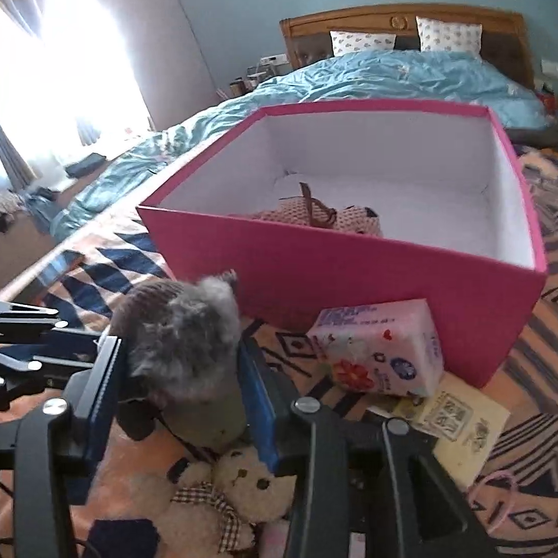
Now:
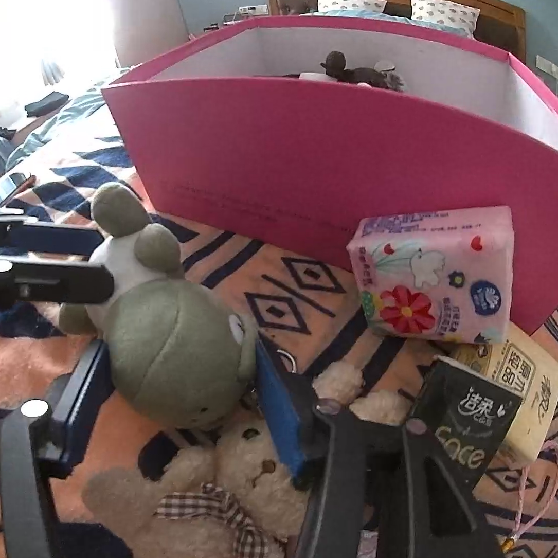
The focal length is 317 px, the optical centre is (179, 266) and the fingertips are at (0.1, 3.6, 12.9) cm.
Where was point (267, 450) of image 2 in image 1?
[244, 464]
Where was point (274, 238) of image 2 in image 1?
[271, 319]
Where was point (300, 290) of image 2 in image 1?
[287, 357]
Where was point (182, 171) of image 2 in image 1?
[199, 272]
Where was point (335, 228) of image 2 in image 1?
[306, 314]
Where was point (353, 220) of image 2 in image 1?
[319, 310]
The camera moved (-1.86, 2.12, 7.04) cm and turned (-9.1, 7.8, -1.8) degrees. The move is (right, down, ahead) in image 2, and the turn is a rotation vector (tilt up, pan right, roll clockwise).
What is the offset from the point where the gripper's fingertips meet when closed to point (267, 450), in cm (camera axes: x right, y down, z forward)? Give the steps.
In image 1: (244, 464)
Lens distortion: large, but it mostly cancels out here
Without the rotation = (244, 464) rotated by (9.1, -7.8, 1.8) degrees = (192, 398)
Disparity in x = 192 - 267 = -75 px
Pixels from centre = 192 - 179 = 13 px
Depth = (focal length * move right - pixels from centre * move ahead) / disparity = (317 * (-1.86) - 13 * 7.04) / (-75) = (-589.62 - 91.52) / (-75) = -681.14 / (-75) = 9.1 cm
Right of the camera ~ 3.0 cm
Down from the camera ~ 6.2 cm
Offset = (right, down, depth) - fingertips = (3.0, 6.2, 9.1) - (0.1, 3.6, 12.9) = (2.9, 2.6, -3.8) cm
Is that point where the fingertips would close? maybe
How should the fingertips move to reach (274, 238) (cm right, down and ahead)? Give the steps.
In image 1: (271, 319)
Lens distortion: small
Without the rotation = (271, 319) rotated by (9.1, -7.8, 1.8) degrees = (224, 269)
Disparity in x = 224 - 274 = -50 px
Pixels from centre = 224 - 179 = 45 px
Depth = (focal length * move right - pixels from centre * move ahead) / disparity = (317 * (-1.86) - 45 * 7.04) / (-50) = (-589.62 - 316.8) / (-50) = -906.42 / (-50) = 18.1 cm
Right of the camera ~ 5.7 cm
Down from the camera ~ -1.7 cm
Offset = (right, down, depth) - fingertips = (5.7, -1.7, 18.1) - (0.1, 3.6, 12.9) = (5.6, -5.3, 5.2) cm
Is that point where the fingertips would close? no
